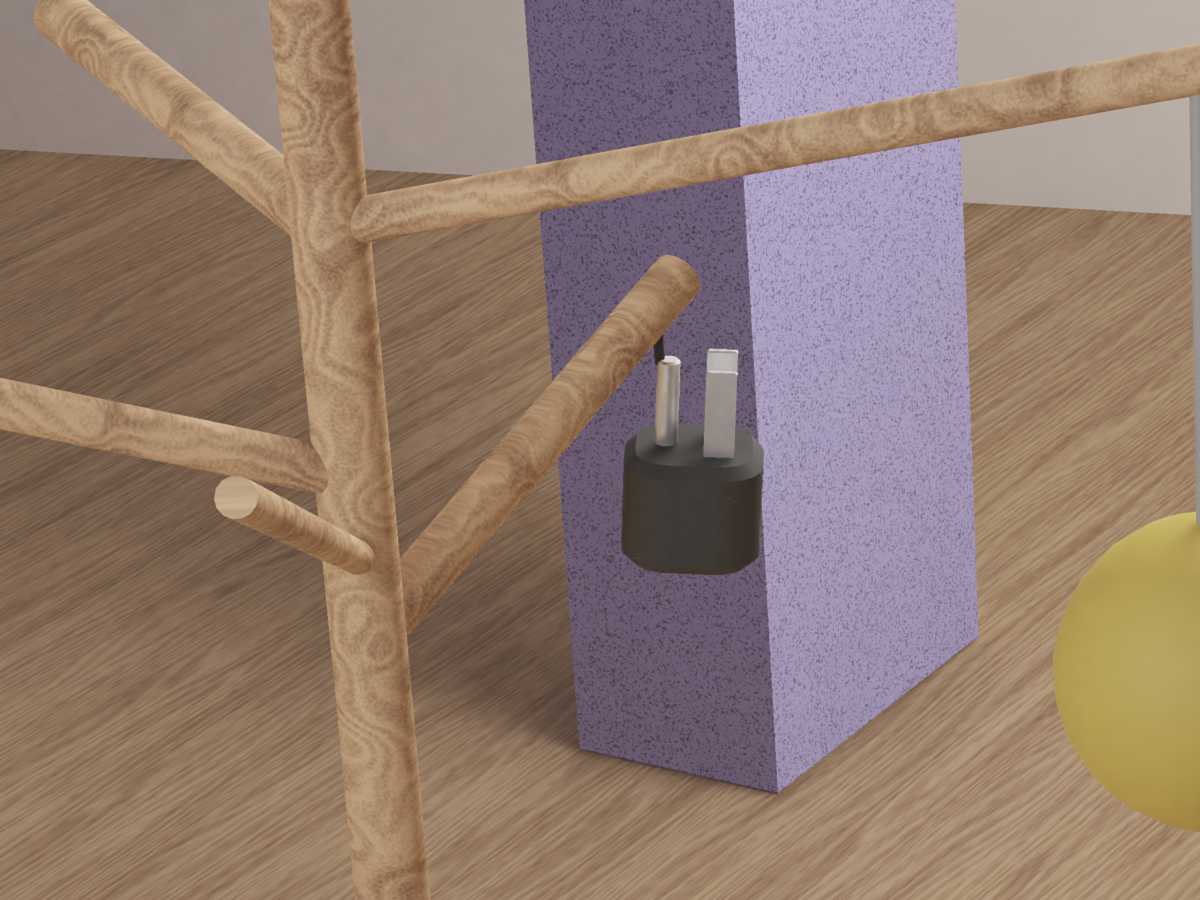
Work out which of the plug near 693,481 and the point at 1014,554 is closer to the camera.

the plug near 693,481

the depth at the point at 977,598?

about 3.39 metres

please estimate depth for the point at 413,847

about 0.84 metres

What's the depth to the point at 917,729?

about 3.18 metres

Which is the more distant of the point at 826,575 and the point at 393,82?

the point at 393,82

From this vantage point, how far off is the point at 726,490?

about 0.89 metres

